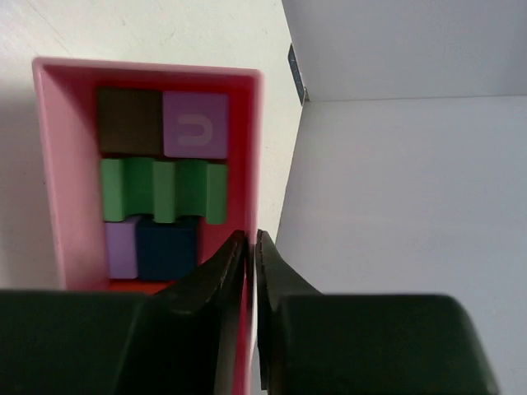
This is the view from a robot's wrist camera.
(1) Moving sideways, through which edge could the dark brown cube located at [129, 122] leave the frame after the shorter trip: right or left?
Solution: left
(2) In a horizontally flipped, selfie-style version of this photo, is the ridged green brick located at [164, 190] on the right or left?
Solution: right
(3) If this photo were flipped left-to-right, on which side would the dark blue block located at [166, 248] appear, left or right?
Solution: right
